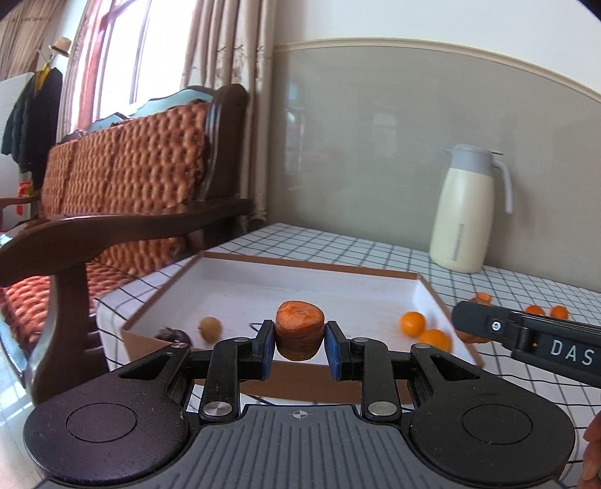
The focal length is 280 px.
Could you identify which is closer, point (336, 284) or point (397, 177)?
point (336, 284)

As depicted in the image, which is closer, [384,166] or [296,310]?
[296,310]

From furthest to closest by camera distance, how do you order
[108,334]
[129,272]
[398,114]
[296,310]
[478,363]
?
[129,272] → [398,114] → [108,334] → [478,363] → [296,310]

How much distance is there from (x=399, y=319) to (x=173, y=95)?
921 millimetres

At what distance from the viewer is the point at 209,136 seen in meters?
0.657

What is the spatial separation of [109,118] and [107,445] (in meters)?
1.365

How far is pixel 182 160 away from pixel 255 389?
0.652 metres

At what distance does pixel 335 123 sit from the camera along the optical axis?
0.694 m

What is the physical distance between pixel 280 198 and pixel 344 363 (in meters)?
0.763

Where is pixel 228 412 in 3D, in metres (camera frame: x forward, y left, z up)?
(0.059, 0.017, -0.037)

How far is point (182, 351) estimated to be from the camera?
0.088m

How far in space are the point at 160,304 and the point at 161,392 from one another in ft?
0.815

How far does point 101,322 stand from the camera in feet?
1.045

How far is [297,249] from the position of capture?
0.591m

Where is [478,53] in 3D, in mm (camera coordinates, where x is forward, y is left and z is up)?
(468, -465, 539)

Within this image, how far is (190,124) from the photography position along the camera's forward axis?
666mm

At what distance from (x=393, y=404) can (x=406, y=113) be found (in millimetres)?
728

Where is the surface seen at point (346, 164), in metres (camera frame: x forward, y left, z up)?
(0.715, -0.122, 0.257)

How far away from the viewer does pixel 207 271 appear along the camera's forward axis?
403 mm

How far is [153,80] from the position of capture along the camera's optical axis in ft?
3.391

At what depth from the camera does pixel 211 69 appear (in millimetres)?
701

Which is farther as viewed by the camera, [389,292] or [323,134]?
[323,134]

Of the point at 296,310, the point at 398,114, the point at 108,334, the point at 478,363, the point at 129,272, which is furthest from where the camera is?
the point at 129,272
